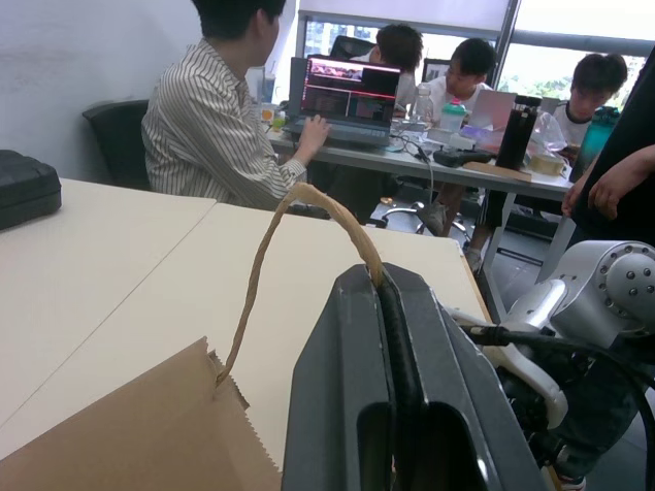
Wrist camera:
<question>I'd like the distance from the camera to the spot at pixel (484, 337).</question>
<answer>Roughly 25.2 centimetres from the viewpoint.</answer>
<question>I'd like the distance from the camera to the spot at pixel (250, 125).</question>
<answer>Roughly 101.1 centimetres from the viewpoint.</answer>
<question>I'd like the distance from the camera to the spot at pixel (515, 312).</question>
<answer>Roughly 29.4 centimetres from the viewpoint.</answer>
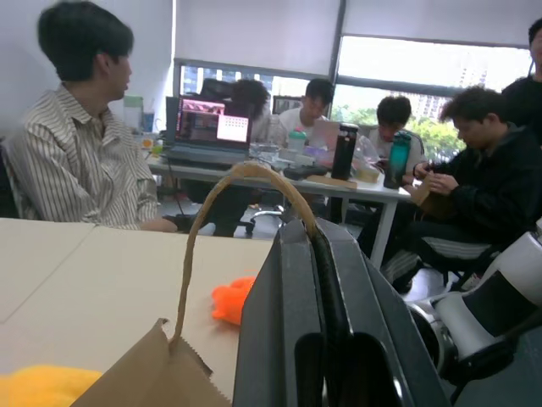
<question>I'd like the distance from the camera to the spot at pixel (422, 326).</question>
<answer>Roughly 29.7 centimetres from the viewpoint.</answer>
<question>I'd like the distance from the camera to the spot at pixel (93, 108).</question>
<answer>Roughly 95.3 centimetres from the viewpoint.</answer>
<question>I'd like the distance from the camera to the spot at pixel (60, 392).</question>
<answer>Roughly 28.4 centimetres from the viewpoint.</answer>
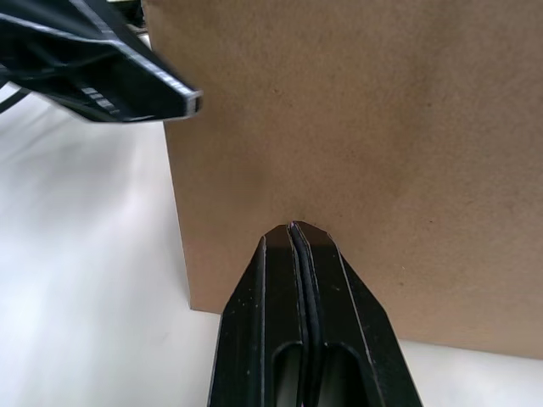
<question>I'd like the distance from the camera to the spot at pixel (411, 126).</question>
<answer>Roughly 7.5 centimetres from the viewpoint.</answer>
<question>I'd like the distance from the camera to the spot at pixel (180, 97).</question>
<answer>Roughly 7.5 centimetres from the viewpoint.</answer>
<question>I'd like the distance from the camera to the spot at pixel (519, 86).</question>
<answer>Roughly 6.7 centimetres from the viewpoint.</answer>
